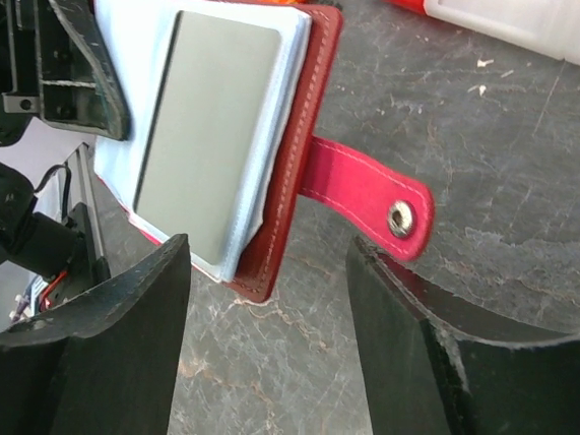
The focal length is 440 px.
**Is pulling the pale grey credit card @ (222, 54) to the left in the photo a way to move it away from the wallet @ (324, 171)? Return JSON.**
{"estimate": "yes"}

**If this image were mirrored left-to-right, would the pale grey credit card @ (222, 54) then be to the right or left of the wallet @ (324, 171)? Return JSON.**
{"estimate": "right"}

